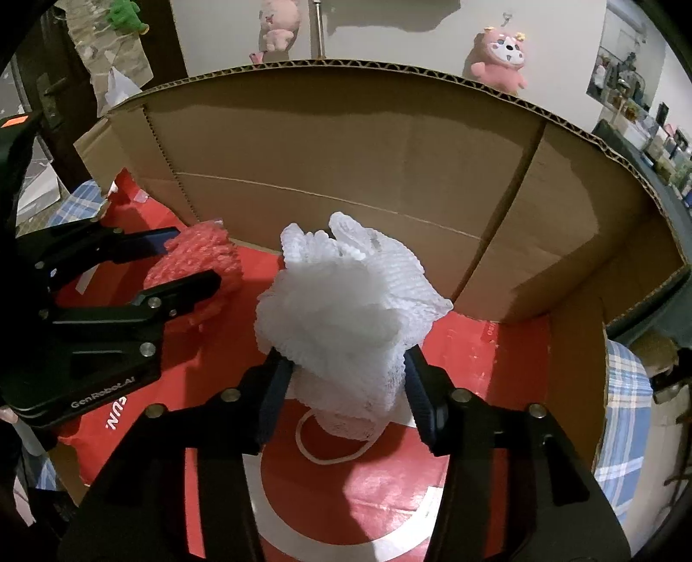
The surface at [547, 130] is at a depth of 61 mm.
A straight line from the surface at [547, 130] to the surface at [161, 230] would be 209 mm long.
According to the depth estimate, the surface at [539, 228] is 95 mm from the camera.
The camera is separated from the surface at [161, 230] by 145 mm.
